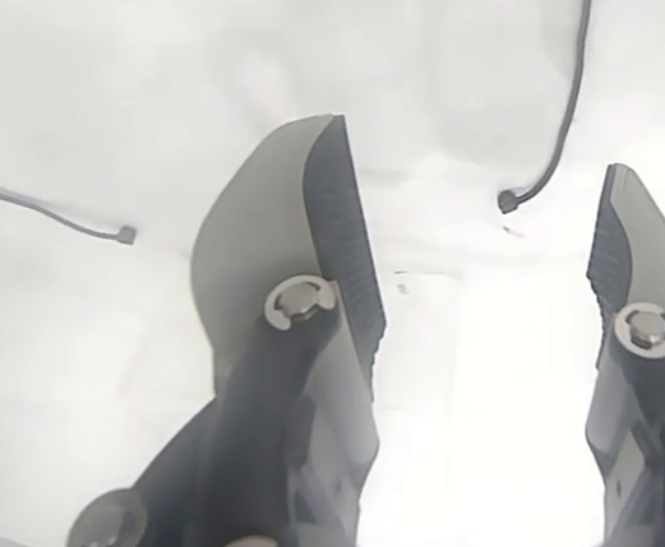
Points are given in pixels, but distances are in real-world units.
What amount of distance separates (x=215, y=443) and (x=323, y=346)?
0.02 meters

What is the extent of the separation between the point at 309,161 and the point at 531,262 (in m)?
0.10

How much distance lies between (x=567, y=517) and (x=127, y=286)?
11.96 inches

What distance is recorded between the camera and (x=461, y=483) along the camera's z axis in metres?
0.36

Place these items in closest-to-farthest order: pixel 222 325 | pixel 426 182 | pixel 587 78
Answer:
pixel 222 325, pixel 587 78, pixel 426 182

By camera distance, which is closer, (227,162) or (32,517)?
(227,162)

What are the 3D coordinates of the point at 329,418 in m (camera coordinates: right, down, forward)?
(0.000, 0.019, 0.087)

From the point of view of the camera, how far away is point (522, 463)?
320 millimetres

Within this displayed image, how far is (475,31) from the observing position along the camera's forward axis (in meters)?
0.12

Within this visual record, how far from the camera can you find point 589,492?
0.34 metres

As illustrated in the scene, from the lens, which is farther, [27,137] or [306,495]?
[27,137]

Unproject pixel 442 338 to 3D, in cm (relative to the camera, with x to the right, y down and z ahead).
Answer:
(4.0, 2.4, 22.7)

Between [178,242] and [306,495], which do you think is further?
[178,242]

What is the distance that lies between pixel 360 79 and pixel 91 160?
0.08m

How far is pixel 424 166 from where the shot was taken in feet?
0.51

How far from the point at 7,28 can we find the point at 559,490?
0.33 metres

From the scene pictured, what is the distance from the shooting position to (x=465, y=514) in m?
0.40

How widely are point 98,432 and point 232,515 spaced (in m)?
0.31

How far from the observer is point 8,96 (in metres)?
0.16

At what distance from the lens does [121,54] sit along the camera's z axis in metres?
0.14

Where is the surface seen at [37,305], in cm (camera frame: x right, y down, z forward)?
(-10.5, 1.0, 25.1)

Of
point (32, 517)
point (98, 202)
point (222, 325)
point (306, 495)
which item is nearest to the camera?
point (306, 495)

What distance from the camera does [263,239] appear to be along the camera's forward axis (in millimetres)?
104
